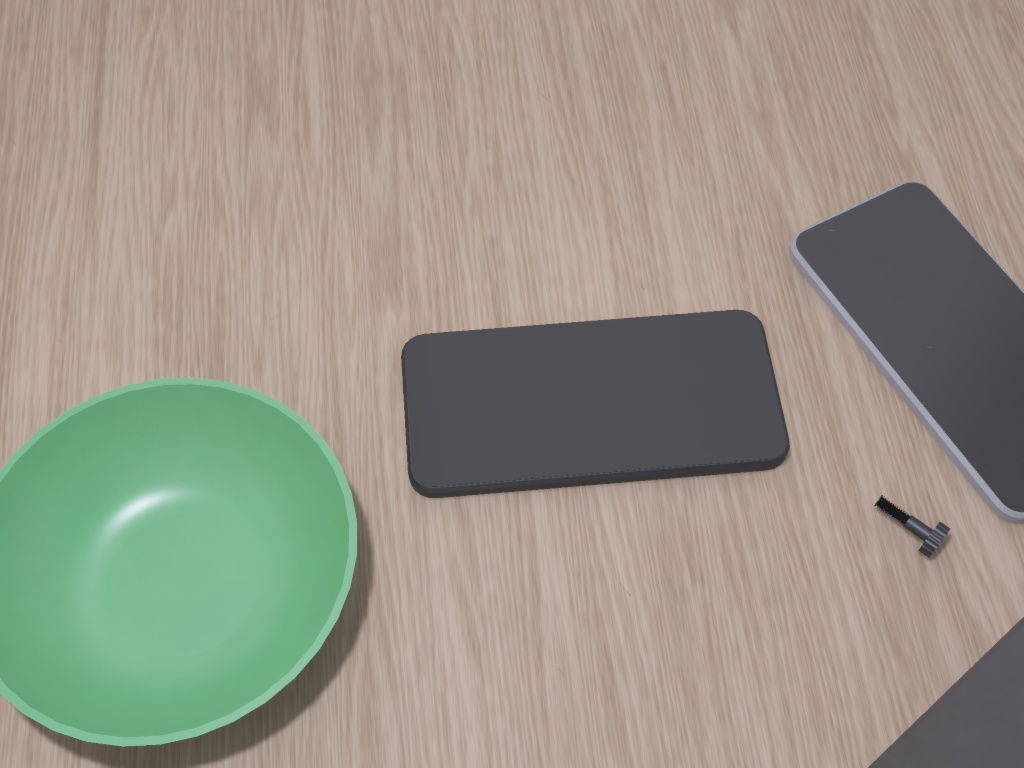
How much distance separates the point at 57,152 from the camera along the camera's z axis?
60.8 centimetres

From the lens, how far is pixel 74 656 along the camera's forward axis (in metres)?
0.475

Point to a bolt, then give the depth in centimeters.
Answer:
(915, 526), 50.2 centimeters

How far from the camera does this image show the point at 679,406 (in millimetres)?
531

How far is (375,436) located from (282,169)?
0.152 metres

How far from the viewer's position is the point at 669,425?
0.526 meters

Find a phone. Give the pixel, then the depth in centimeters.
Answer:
(590, 403), 53.1 centimeters

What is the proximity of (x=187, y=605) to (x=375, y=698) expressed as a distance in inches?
3.23

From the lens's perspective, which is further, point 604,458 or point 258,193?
point 258,193

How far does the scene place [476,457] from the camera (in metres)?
0.519

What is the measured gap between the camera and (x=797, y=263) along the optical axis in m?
0.572

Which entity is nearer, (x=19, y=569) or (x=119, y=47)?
(x=19, y=569)

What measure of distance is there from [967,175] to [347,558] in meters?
0.349

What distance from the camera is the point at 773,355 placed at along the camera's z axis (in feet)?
1.813

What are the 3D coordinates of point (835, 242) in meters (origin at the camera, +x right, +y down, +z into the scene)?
(0.146, -0.064, 0.573)

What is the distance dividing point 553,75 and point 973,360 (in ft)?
0.804

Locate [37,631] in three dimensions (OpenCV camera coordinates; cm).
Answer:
(-17.7, 9.2, 47.3)

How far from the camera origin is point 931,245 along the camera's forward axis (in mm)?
572

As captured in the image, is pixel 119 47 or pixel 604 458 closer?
pixel 604 458
